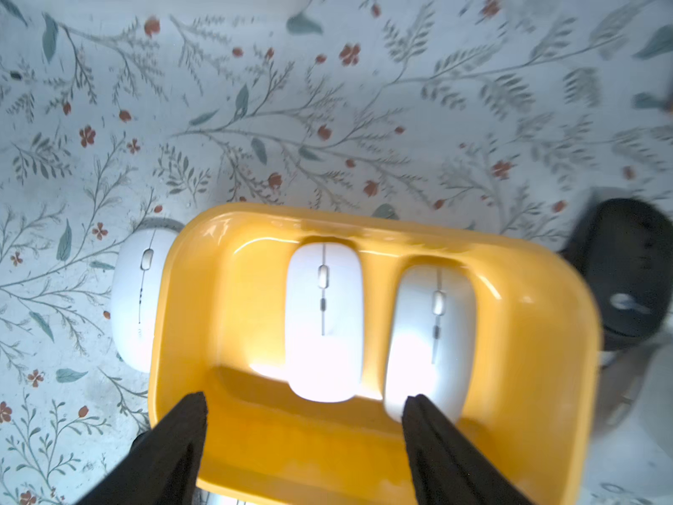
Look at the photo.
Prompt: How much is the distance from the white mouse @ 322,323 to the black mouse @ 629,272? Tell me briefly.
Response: My estimate is 20.4 cm.

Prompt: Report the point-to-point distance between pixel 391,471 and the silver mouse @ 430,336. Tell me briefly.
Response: Close to 9.7 cm.

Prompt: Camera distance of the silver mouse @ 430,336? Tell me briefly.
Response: I'd estimate 20.2 cm.

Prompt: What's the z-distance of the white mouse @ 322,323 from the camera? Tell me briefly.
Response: The depth is 20.1 cm.

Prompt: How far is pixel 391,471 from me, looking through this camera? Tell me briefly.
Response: The camera is 21.1 cm from pixel 391,471.

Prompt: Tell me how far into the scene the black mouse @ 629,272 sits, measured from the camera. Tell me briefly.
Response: The depth is 20.6 cm.

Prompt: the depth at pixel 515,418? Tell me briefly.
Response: It's about 20.7 cm away.

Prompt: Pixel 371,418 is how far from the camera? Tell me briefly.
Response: The camera is 22.7 cm from pixel 371,418.

